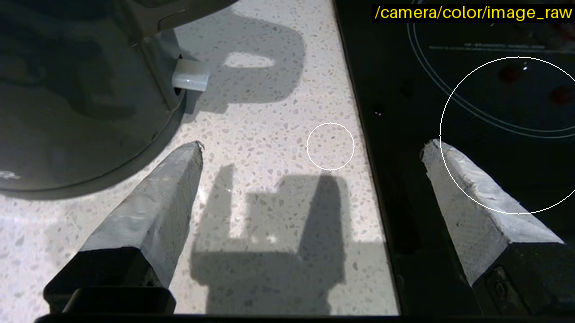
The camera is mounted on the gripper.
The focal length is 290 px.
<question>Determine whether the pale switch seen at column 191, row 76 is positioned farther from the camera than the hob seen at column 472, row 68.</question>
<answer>nope</answer>
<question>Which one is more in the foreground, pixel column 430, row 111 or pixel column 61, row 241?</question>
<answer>Pixel column 61, row 241 is closer.</answer>
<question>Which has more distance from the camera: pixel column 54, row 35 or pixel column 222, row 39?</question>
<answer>The farther one is pixel column 222, row 39.</answer>
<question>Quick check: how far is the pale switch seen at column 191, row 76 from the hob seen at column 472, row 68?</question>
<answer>23.9 cm or so.</answer>
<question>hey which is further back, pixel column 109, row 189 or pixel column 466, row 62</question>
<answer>Looks like pixel column 466, row 62.</answer>
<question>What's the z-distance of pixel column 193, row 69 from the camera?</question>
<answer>Its depth is about 16.0 cm.</answer>
